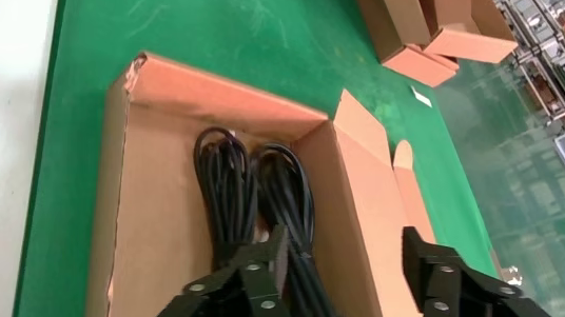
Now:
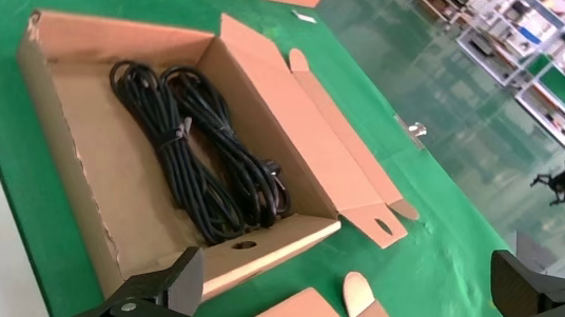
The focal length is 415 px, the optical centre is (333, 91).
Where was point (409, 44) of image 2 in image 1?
[502, 128]
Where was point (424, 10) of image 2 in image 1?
[528, 95]
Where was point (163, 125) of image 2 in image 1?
[234, 232]
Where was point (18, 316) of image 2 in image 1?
out of view
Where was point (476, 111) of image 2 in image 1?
[553, 221]
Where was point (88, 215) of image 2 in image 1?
out of view
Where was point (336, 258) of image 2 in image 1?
out of view
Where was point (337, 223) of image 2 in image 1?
out of view
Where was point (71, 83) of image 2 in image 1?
[151, 140]
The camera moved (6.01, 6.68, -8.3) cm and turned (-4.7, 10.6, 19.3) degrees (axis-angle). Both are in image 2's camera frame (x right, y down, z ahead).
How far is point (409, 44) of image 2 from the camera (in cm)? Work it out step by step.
Same point in image 1: (502, 128)
Lens distortion: small
Without the rotation = (502, 128) rotated by (4.7, -10.6, -19.3) degrees = (416, 51)
Parallax in x = 416 - 409 = 7 px, too small to triangulate
Depth by eye ~ 375.3 cm
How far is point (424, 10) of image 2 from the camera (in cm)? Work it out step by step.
Same point in image 1: (528, 95)
Lens distortion: small
Without the rotation = (528, 95) rotated by (4.7, -10.6, -19.3) degrees = (429, 13)
Parallax in x = 429 - 424 = 5 px, too small to triangulate
Depth by eye ~ 503.1 cm
